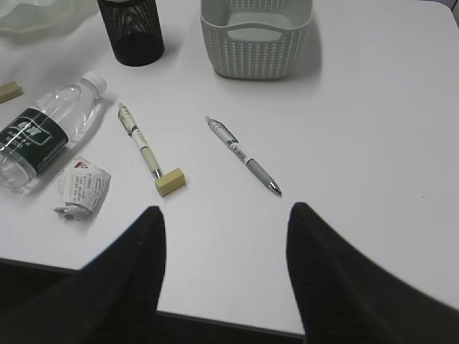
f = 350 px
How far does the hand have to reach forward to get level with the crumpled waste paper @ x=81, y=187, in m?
Roughly 0.225 m.
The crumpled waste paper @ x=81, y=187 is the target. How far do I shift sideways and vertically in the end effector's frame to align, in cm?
14.7 cm left, 10.5 cm down.
